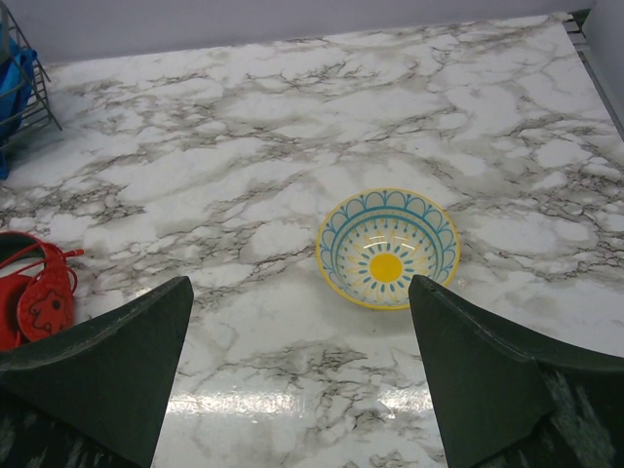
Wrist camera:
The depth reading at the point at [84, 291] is 41 cm.
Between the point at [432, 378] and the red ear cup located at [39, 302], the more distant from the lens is the red ear cup located at [39, 302].
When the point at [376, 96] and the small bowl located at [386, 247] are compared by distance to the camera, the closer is the small bowl located at [386, 247].
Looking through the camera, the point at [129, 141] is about 53 cm away.
